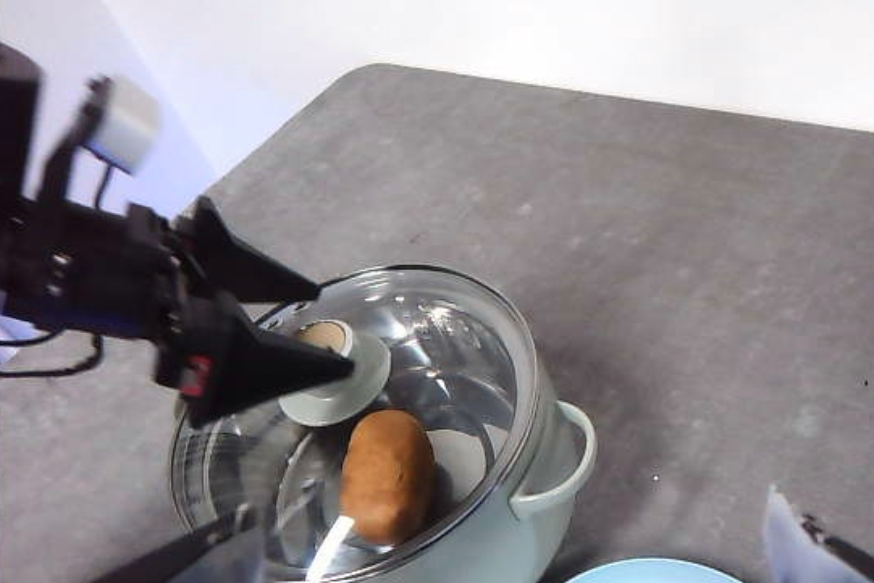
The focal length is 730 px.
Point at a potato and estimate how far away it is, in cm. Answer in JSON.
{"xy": [390, 472], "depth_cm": 46.4}
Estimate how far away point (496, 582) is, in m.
0.435
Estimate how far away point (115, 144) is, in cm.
32.4
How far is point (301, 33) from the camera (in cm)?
109.2
